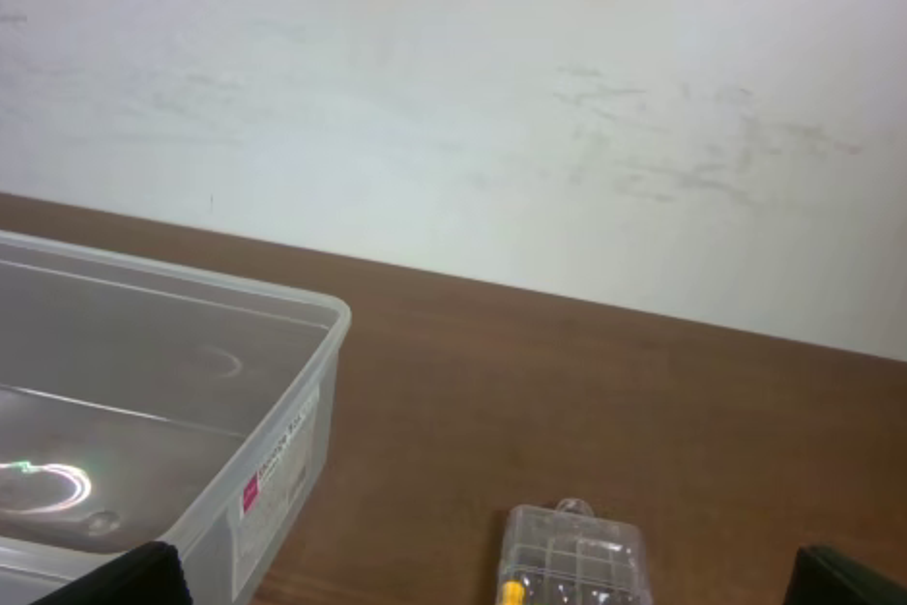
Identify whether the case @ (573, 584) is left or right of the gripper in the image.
Right, no doubt.
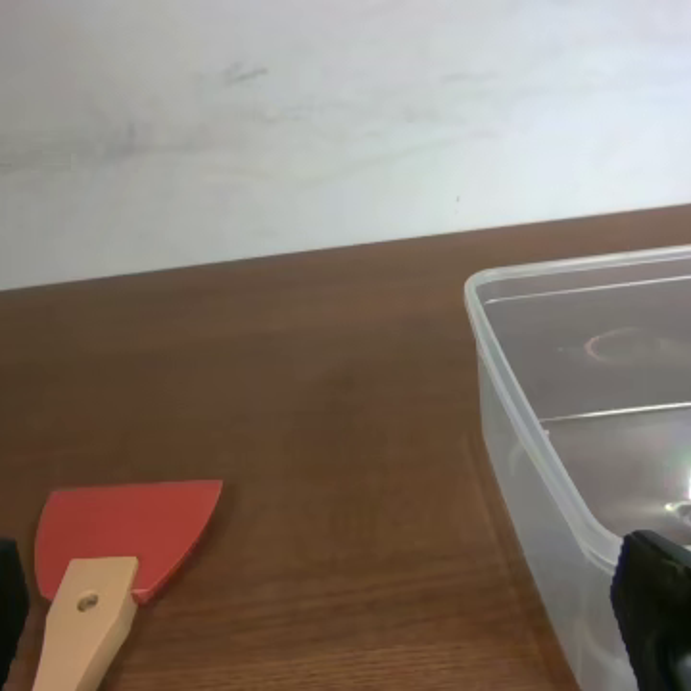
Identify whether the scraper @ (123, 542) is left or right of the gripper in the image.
Left, no doubt.
